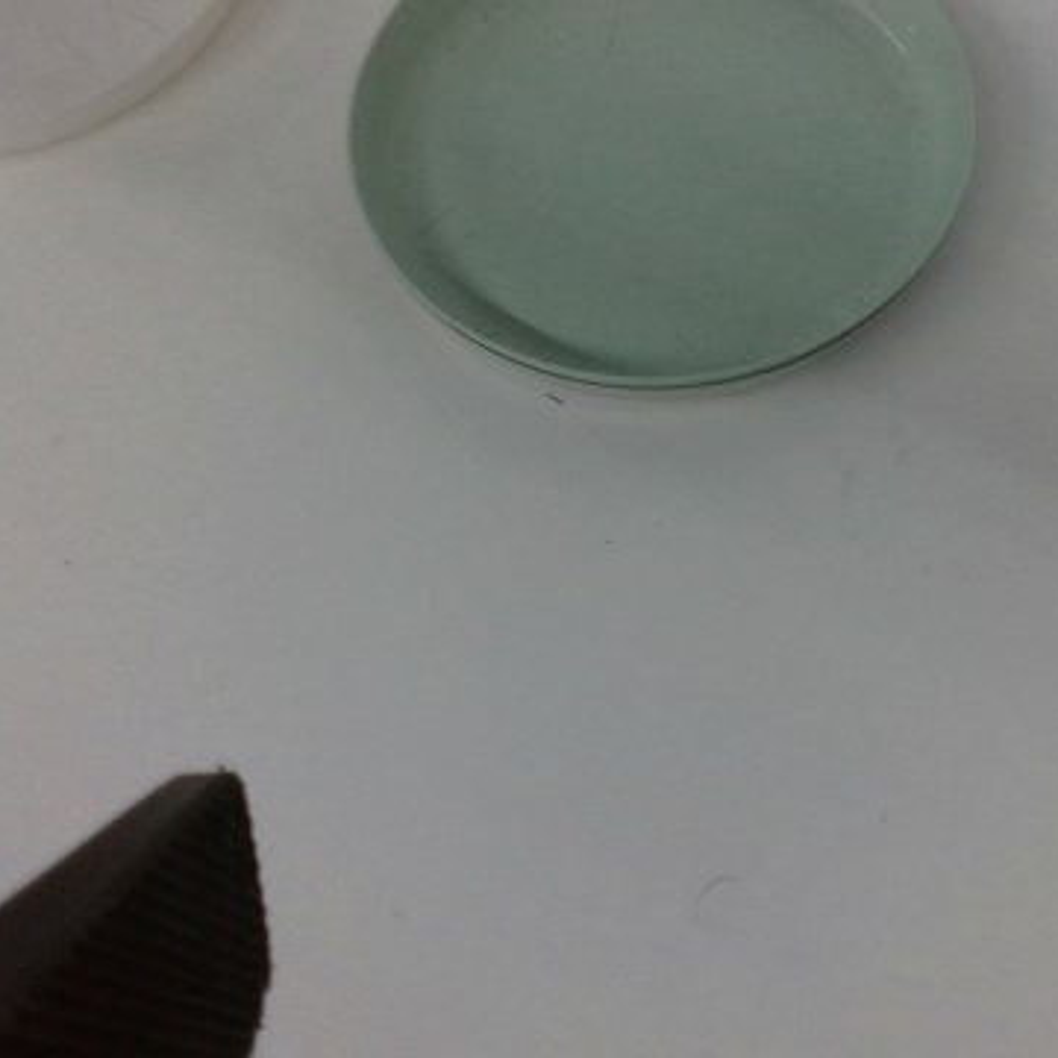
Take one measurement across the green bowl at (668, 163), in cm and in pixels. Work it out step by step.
Actual size ≈ 18.0 cm
Edges: (360, 195), (962, 195)
Apparent size = 962 − 360 = 602 px
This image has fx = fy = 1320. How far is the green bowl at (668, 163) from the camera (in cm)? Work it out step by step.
Depth = focal length × actual size / apparent size = 1320 × 18.0 / 602 = 39.5 cm
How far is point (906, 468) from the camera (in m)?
0.373
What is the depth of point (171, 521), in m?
0.371
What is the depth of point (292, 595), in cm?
36.2
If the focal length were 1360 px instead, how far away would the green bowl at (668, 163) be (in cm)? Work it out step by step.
Depth = focal length × actual size / apparent size = 1360 × 18.0 / 602 = 40.7 cm
